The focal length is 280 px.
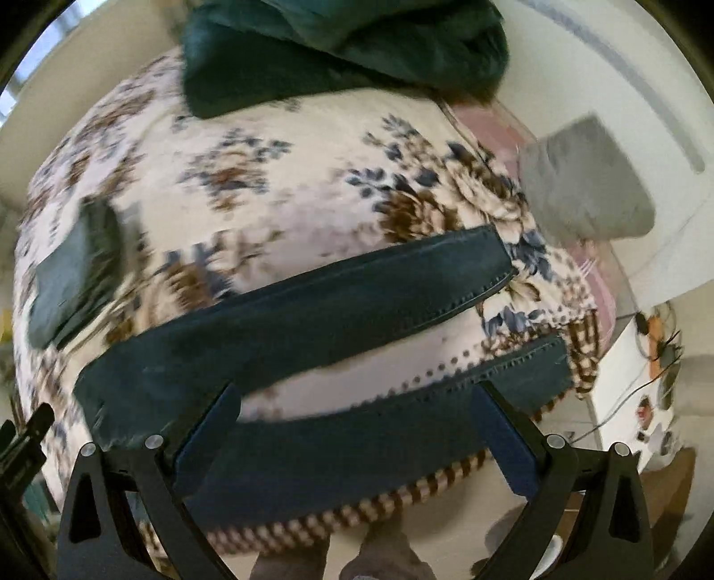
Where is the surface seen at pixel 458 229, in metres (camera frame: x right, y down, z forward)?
(0.136, -0.094, 0.339)

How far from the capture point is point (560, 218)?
13.56 inches

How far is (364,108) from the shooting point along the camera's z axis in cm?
39.1

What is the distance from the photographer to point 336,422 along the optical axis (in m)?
0.287

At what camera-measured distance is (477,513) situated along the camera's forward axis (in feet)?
0.815

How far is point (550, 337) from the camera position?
0.302 meters

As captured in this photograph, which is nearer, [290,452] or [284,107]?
[290,452]

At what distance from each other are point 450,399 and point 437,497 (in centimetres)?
12.8

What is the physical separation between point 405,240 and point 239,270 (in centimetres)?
21.4

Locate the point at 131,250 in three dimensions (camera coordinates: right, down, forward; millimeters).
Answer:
(-375, -82, 339)

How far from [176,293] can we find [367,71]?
502 mm

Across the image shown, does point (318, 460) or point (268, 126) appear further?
point (268, 126)

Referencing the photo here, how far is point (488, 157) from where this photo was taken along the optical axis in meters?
0.372

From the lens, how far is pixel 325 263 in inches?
12.92

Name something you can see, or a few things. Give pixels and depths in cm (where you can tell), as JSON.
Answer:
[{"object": "grey pillow", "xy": [585, 179]}, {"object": "stitched hem", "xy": [496, 263], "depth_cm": 32.4}, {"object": "pants", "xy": [313, 308], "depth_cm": 31.5}]

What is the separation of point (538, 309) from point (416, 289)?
17.7 cm

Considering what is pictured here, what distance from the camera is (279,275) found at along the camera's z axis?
12.81 inches
